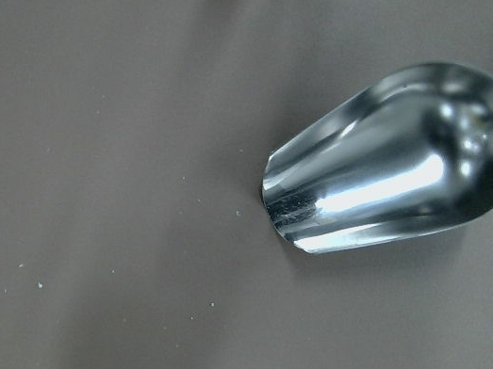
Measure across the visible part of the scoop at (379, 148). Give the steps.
Physical size ≈ 9.7 cm
Edge pixels: (367, 88), (397, 239)
Size in the image = √((397 − 367)² + (239 − 88)²) = 154 px
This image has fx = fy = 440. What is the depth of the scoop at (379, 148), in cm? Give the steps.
Distance from the camera = focal length × physical size / size in the image = 440 × 9.7 / 154 = 27.7 cm
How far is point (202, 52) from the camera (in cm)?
30.8
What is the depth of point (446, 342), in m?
0.275
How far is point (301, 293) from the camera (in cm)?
28.6
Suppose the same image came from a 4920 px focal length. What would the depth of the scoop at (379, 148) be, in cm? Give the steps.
Distance from the camera = focal length × physical size / size in the image = 4920 × 9.7 / 154 = 309.9 cm
